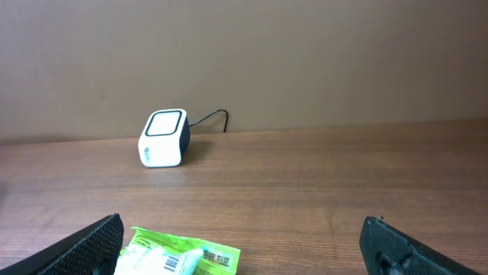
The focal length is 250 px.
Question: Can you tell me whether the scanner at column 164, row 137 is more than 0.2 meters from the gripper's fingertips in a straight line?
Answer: yes

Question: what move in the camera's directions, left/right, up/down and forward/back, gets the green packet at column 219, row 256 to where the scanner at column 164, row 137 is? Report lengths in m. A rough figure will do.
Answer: left by 0.13 meters, up by 0.13 meters, forward by 0.23 meters

